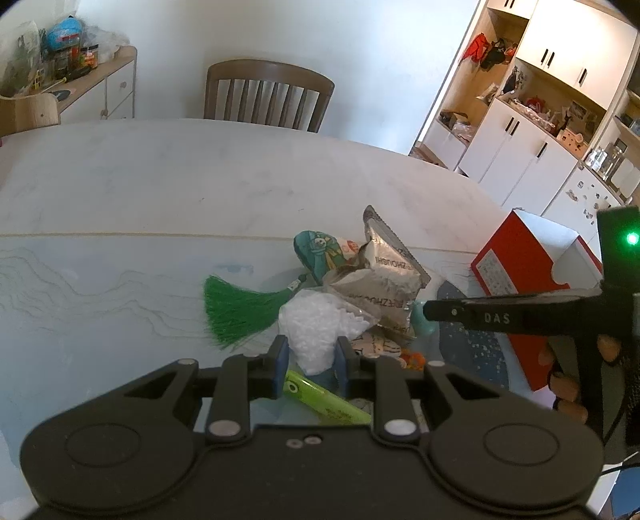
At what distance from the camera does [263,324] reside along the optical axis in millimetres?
244

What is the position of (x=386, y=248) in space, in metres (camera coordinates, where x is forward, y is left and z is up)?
(0.251, -0.061, 0.021)

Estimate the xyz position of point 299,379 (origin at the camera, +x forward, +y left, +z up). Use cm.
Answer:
(20.2, 1.1, -7.6)

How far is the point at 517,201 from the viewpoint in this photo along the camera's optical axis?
1.87m

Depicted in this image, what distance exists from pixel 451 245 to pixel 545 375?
23.1 cm

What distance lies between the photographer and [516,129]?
5.801 ft

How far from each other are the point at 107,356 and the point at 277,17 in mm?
1146

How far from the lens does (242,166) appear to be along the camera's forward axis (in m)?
0.39

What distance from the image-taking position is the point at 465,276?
0.37 meters

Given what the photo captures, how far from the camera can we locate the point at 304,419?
7.87 inches

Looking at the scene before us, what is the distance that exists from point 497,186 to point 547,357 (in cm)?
243.3

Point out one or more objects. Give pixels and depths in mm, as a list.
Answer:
- counter (159, 180): 329 mm
- green marker (324, 400): 196 mm
- white crinkly bag (315, 324): 159 mm
- red box (520, 280): 305 mm
- green tassel (239, 308): 247 mm

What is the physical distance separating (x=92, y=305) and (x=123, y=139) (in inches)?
12.55

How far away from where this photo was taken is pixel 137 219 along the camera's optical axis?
0.914 feet

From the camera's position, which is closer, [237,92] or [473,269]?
[473,269]

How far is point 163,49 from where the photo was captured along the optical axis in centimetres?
75.0

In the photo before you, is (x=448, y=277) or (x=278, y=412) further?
(x=448, y=277)

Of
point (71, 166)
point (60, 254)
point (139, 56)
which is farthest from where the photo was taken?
point (139, 56)
